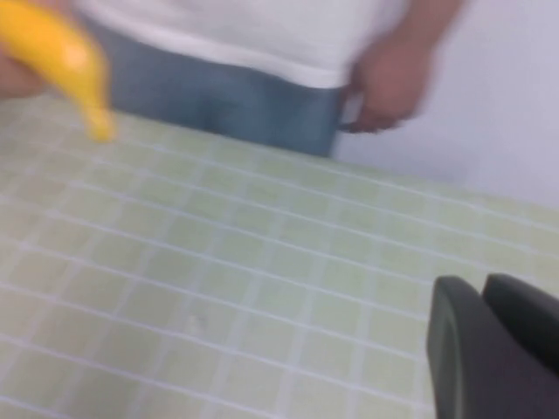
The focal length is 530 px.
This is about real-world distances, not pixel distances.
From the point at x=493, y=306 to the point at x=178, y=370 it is 0.32 metres.
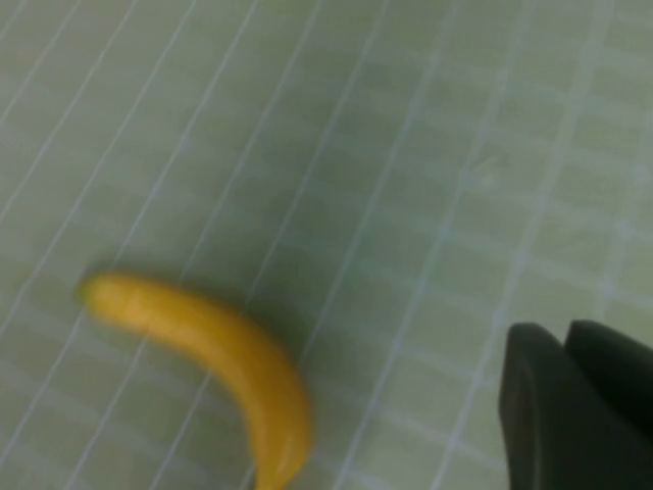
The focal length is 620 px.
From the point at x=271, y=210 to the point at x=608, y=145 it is 0.22 metres.
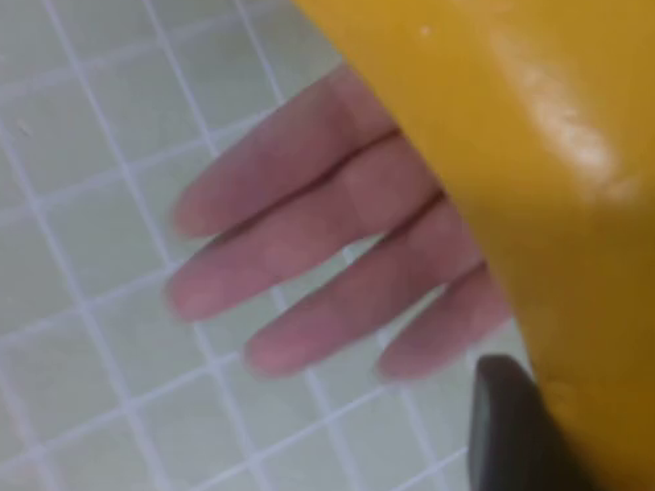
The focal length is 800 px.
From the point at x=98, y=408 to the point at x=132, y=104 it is 0.13 metres.
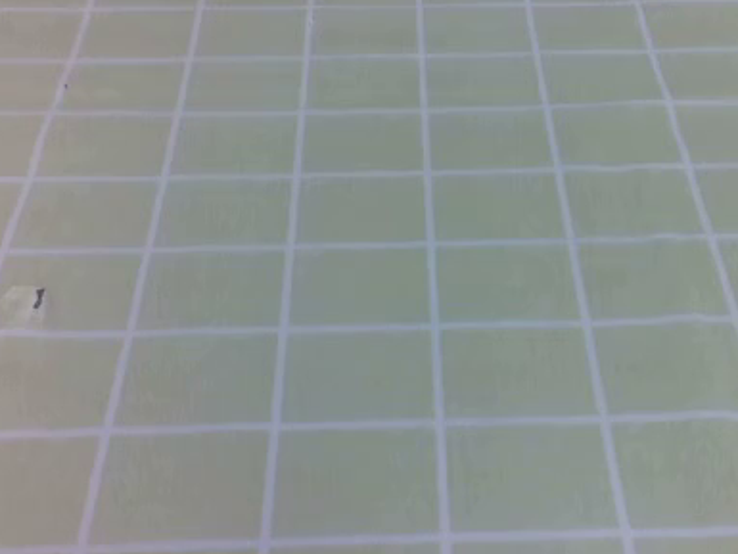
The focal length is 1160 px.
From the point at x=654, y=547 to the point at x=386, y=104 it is 0.23 metres.
